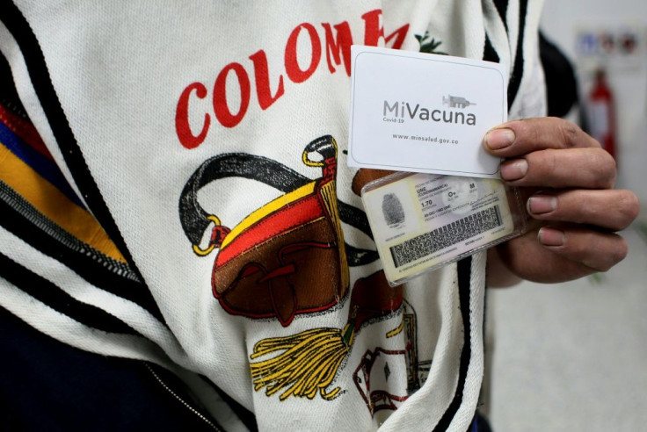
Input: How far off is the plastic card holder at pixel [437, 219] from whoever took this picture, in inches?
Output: 17.0 inches.
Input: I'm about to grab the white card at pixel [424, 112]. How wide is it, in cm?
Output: 8.8 centimeters.
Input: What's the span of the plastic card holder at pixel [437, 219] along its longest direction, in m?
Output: 0.089 meters.
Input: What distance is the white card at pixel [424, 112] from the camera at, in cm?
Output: 42.3 centimeters.
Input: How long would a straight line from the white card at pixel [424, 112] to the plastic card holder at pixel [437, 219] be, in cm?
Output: 6.2 centimeters.
